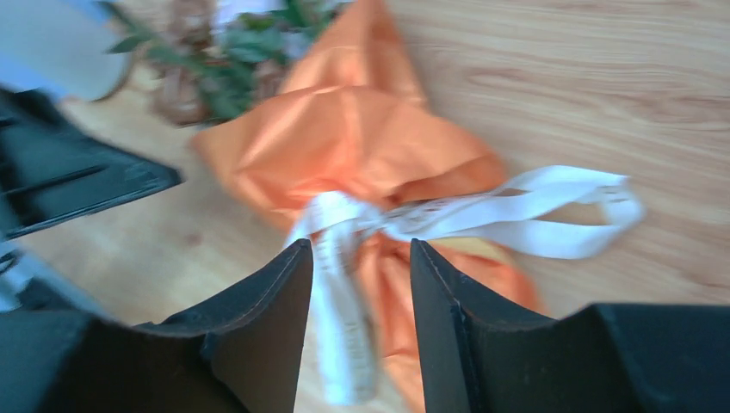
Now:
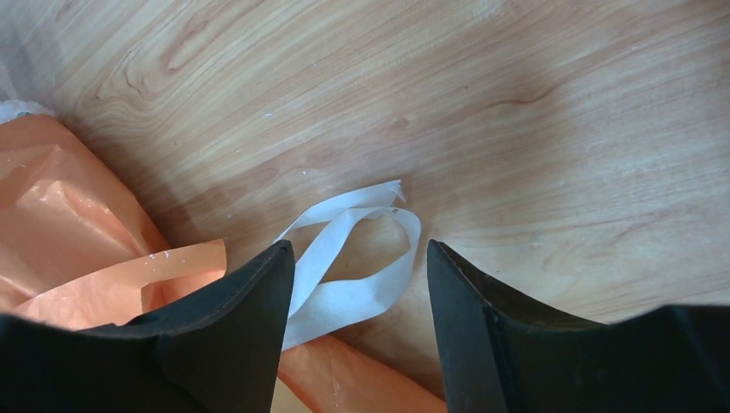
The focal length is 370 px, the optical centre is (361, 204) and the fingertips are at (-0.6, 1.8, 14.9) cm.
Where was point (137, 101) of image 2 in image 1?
[429, 74]
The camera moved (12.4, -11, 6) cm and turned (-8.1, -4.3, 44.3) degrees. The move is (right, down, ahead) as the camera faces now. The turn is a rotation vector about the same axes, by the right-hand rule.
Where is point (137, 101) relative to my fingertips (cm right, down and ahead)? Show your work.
Match in image 1: (429, 74)
Lens distortion: small
Without the rotation = (429, 74) rotated by (8.1, 4.3, -44.3) degrees = (322, -7)
Parallax in x = 322 - 137 = 185 px
Pixels from centre = 322 - 361 = -39 px
Depth = (focal length * move right - pixels from centre * move ahead) / parallax = (370 * 12.4 - (-39) * 6) / 185 = (4588 - (-234)) / 185 = 4822 / 185 = 26.1 cm
Right of the camera ≈ -16.0 cm
Down from the camera ≈ -7.4 cm
Offset = (right, down, depth) - fingertips = (-16.0, -7.4, 26.1) - (-0.6, 1.8, 14.9) = (-15.4, -9.2, 11.2) cm
Would the fingertips close on that exact spot? no
